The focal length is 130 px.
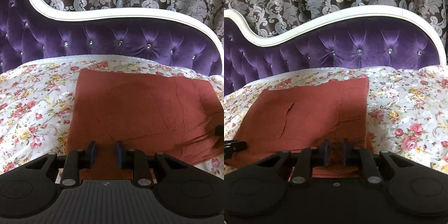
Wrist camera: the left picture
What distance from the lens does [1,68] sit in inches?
14.58

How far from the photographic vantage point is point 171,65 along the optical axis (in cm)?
41.0

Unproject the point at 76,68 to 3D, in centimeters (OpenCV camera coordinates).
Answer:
(-10.2, -12.7, 34.5)

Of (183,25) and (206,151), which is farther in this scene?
(183,25)

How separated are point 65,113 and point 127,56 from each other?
29.4 cm

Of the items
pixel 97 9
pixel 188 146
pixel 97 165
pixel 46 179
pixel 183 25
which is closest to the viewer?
pixel 46 179

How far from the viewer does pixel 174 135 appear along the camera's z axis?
0.167m

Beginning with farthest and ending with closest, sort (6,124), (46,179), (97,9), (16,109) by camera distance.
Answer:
(97,9)
(16,109)
(6,124)
(46,179)

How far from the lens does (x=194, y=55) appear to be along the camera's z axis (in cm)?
37.8

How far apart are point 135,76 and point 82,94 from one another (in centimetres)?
11.6

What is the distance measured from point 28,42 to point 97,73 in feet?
1.151

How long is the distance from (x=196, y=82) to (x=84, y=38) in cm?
37.5

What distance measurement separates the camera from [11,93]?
26.5cm

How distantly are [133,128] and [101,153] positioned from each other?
5.7cm

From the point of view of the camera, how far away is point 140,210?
42 mm

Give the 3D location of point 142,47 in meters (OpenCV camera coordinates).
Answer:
(0.104, -0.219, 0.388)

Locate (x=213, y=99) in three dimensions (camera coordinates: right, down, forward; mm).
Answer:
(216, -28, 209)

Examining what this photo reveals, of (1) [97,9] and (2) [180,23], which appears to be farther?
(1) [97,9]

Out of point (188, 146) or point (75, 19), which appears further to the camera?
point (75, 19)

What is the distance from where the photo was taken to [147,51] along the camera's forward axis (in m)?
0.395

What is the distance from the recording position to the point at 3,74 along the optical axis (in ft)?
1.124

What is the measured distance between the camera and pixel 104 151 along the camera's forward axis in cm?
14.8

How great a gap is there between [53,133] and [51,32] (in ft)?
1.279
